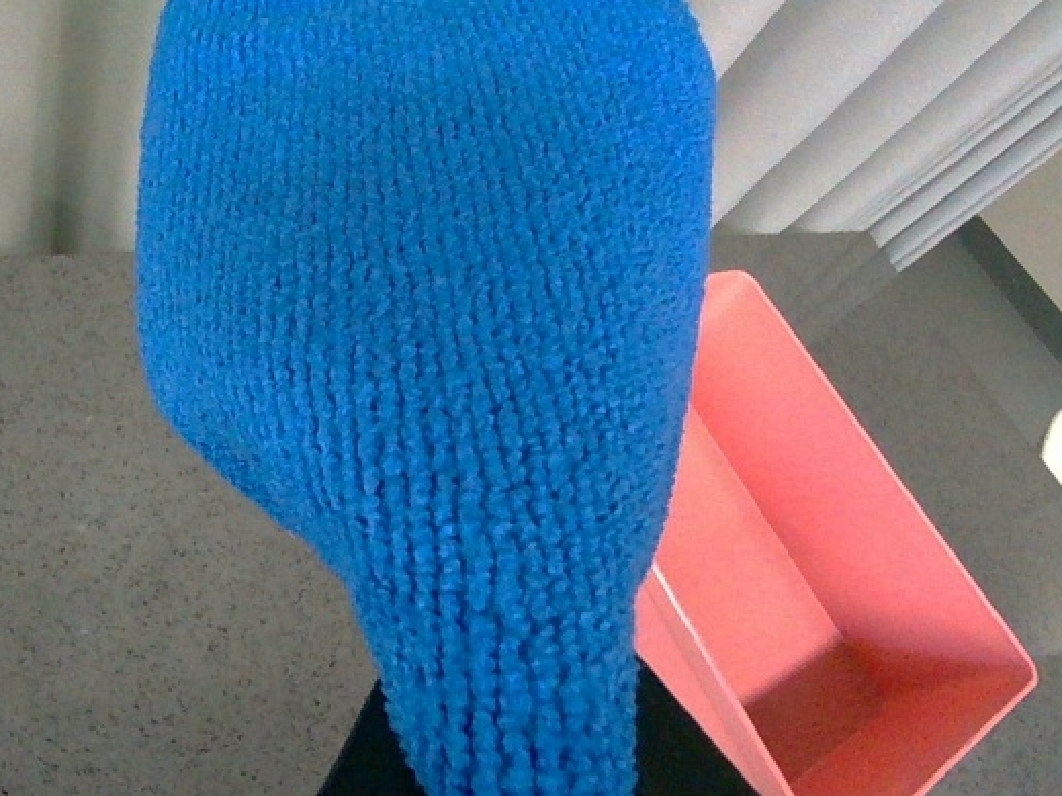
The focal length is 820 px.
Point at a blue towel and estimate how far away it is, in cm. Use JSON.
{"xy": [426, 205], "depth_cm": 9.2}
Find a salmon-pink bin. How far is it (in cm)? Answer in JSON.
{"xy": [813, 621], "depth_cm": 57.3}
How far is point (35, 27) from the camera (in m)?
0.372
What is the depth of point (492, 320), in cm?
8.0
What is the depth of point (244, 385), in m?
0.084
